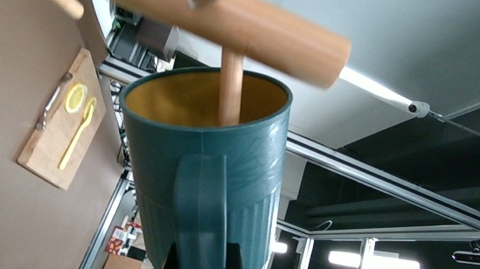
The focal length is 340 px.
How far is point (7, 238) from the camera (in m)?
0.66
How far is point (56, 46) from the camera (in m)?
0.54
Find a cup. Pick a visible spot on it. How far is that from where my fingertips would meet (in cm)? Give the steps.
Where the fingertips would meet: pixel (205, 261), depth: about 16.4 cm
Cup: pixel (209, 178), depth: about 12.1 cm
Forward = object depth - fingertip depth = 12.1 - 16.4 = -4.3 cm
Right of the fingertips: about 0.4 cm
Down from the fingertips: about -4.6 cm
Straight-line distance = sqrt(forward^2 + right^2 + down^2) = sqrt((-4.3)^2 + 0.4^2 + (-4.6)^2) = 6.3 cm
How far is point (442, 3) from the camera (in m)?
2.47
